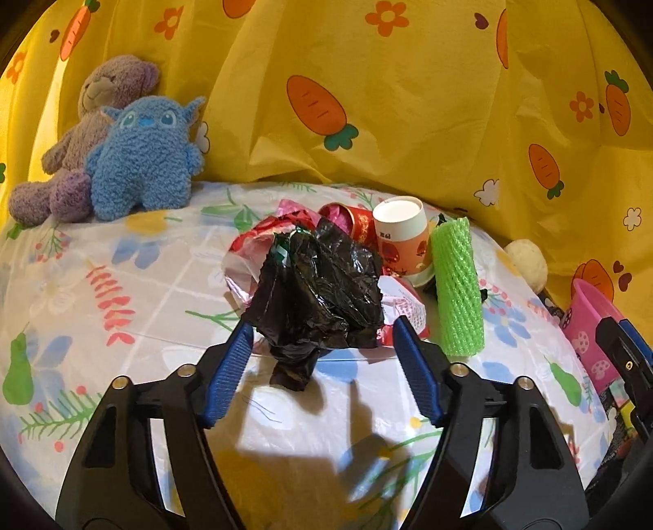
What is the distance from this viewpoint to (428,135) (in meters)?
0.353

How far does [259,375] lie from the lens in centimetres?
16.2

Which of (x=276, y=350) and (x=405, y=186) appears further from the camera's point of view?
(x=405, y=186)

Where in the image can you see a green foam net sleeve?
(457, 285)

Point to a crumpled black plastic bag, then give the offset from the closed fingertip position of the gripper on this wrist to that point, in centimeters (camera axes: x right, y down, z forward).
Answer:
(322, 294), offset (0.0, -1.9, -1.7)

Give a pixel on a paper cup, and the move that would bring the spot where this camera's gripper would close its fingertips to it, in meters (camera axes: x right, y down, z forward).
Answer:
(401, 240), offset (0.076, -0.054, 0.102)

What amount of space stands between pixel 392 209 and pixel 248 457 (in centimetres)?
24.7

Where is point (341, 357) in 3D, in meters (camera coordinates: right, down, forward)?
(0.015, 0.079, 0.189)

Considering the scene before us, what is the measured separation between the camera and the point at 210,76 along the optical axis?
0.305 metres

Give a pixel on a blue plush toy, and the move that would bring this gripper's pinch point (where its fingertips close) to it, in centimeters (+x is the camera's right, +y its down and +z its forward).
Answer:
(143, 158), offset (-24.7, -17.4, 12.3)

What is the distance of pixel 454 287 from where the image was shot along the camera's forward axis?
7.49 inches

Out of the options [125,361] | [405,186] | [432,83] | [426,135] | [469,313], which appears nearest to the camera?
[125,361]

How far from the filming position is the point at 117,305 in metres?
0.169

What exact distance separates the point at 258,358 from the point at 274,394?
3.2cm

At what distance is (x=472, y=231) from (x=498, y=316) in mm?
207

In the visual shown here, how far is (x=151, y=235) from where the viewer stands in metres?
0.252

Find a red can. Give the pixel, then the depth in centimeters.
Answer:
[354, 219], 25.0 centimeters

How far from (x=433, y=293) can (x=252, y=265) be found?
0.669 feet

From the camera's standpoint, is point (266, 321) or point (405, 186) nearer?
point (266, 321)

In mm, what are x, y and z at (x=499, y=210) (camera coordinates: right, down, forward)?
(374, -104, 423)

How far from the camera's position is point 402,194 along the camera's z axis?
18.14 inches

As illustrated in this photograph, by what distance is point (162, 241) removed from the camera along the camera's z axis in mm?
252

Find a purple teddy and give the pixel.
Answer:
[94,122]
